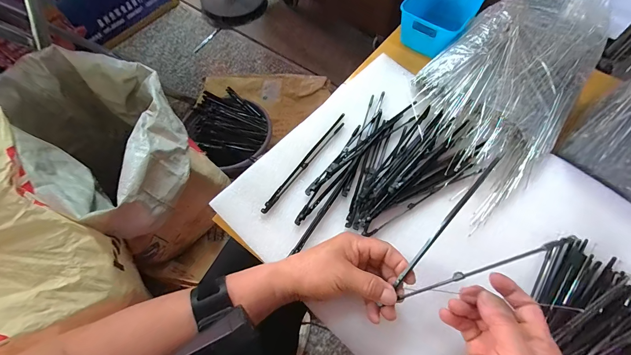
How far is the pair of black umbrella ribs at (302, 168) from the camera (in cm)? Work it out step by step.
Edge pixels: (344, 115), (260, 211)
True size ≈ 17.9 cm
Size in pixels = sqrt((344 - 260)^2 + (211 - 115)^2) = 128 px
Focal length ≈ 290 px
Depth = focal length * true size / size in pixels = 290 * 17.9 / 128 = 40.6 cm
